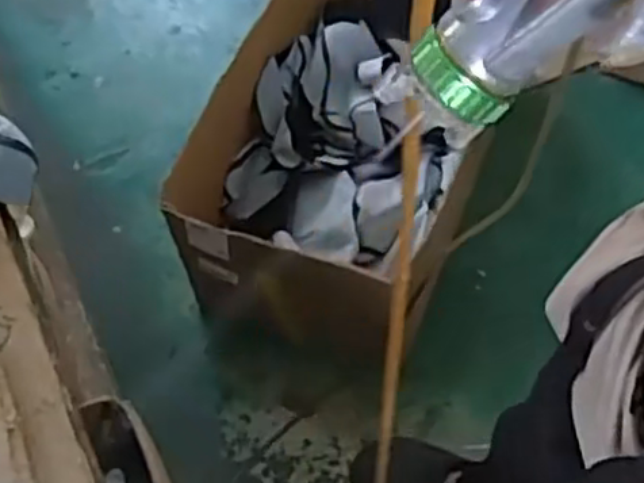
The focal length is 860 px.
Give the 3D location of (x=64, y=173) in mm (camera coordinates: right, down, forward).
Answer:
(-556, -146, 1840)

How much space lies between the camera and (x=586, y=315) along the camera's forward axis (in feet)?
1.876

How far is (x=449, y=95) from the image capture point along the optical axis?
233mm

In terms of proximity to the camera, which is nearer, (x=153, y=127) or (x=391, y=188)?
(x=391, y=188)

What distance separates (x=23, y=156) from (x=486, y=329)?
877 mm

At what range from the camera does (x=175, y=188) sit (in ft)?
5.237

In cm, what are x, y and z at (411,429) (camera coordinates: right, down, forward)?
(15.3, 32.1, 149.1)

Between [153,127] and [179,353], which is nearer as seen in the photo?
[179,353]

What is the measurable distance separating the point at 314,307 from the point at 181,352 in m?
0.315

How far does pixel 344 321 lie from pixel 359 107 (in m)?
0.435

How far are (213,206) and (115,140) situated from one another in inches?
16.63

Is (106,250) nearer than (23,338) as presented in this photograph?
No

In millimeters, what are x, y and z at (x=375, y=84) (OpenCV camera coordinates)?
(101, -299, 1646)

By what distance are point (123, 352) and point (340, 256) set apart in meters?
0.432

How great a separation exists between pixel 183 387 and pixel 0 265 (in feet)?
2.464

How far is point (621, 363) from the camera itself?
528mm

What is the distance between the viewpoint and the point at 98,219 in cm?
176.3

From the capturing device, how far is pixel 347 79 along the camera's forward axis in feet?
5.527

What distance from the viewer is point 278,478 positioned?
1.463m

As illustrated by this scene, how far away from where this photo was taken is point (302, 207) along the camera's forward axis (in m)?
1.548

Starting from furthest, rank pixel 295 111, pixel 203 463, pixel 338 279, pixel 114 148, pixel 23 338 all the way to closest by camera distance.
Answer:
pixel 114 148 → pixel 295 111 → pixel 203 463 → pixel 338 279 → pixel 23 338

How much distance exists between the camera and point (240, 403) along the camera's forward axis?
5.073 ft

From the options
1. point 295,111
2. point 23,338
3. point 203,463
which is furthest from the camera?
point 295,111
